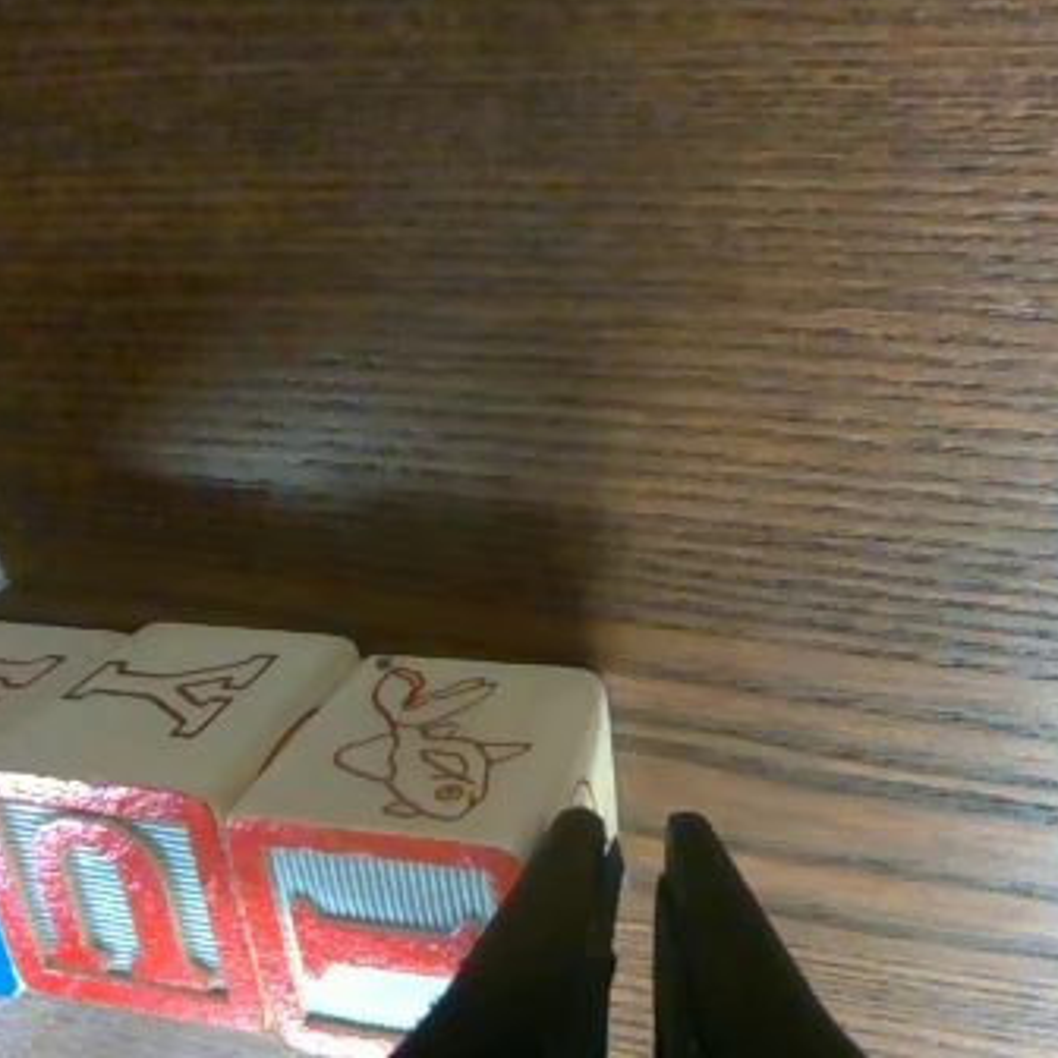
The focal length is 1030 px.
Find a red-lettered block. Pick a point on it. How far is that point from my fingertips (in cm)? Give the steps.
Where the fingertips would meet: at (624, 862), depth ≈ 9.5 cm
Red-lettered block: at (388, 823), depth ≈ 9.0 cm
Forward = object depth − fingertip depth = 9.0 − 9.5 = -0.5 cm
Right of the fingertips ≈ -2.1 cm
Down from the fingertips ≈ -0.5 cm
Straight-line distance = √(forward² + right² + down²) = √((-0.5)² + (-2.1)² + (-0.5)²) = 2.2 cm
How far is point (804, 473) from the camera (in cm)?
10.1
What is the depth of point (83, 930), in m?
0.102
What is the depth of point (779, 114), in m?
0.091
